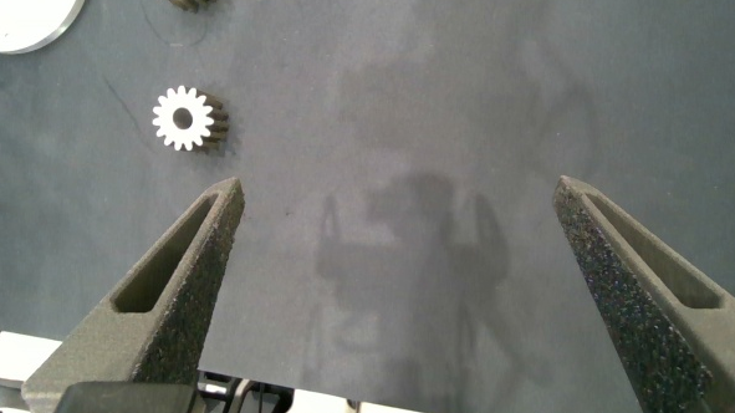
Query: I'd like the distance from the camera to the gear at pixel column 182, row 116.
A. 26.7 cm
B. 55.8 cm
Result: A. 26.7 cm
Query: What distance is there between the gear at pixel column 182, row 116 and the surface at column 434, row 149?
A. 17.0 cm
B. 9.0 cm
C. 2.5 cm
D. 4.7 cm
Result: A. 17.0 cm
Query: What's the camera depth reading for the surface at column 366, row 259?
A. 50.6 cm
B. 28.3 cm
C. 161.6 cm
D. 90.4 cm
Result: B. 28.3 cm
Query: What is the distance between the camera and the surface at column 648, row 340?
A. 8.3 cm
B. 18.1 cm
Result: A. 8.3 cm
Query: I want to know how far the surface at column 595, row 176 is from the camera.
A. 26.5 cm
B. 73.8 cm
C. 44.2 cm
D. 15.9 cm
Result: A. 26.5 cm
Query: What distance separates the surface at column 539, row 174 from the surface at column 648, row 340?
A. 4.1 cm
B. 1.9 cm
C. 9.1 cm
D. 19.9 cm
Result: D. 19.9 cm
Query: What's the camera's distance to the surface at column 539, row 174?
A. 26.8 cm
B. 4.9 cm
C. 8.6 cm
D. 15.2 cm
Result: A. 26.8 cm
Query: How far does the camera sit from the surface at column 434, row 149?
A. 27.2 cm
B. 12.5 cm
C. 59.4 cm
D. 5.7 cm
Result: A. 27.2 cm
